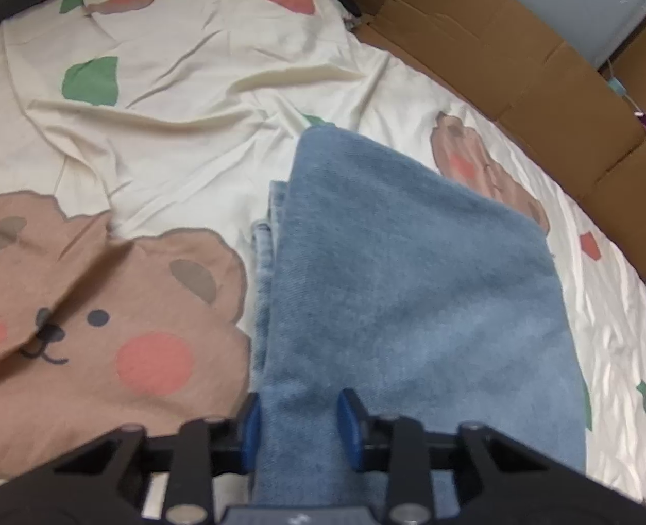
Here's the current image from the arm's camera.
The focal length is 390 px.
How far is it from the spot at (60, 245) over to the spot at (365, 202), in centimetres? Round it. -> Going straight from the spot at (60, 245) to the spot at (365, 202) covers 17cm.
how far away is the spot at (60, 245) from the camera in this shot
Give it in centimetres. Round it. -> The spot at (60, 245) sits 18cm from the camera.
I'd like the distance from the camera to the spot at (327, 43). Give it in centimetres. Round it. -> The spot at (327, 43) appears at a camera distance of 41cm.
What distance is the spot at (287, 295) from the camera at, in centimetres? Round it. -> Looking through the camera, the spot at (287, 295) is about 16cm away.
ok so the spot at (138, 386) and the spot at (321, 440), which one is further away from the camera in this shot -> Comparing the spot at (138, 386) with the spot at (321, 440), the object at greater depth is the spot at (138, 386).
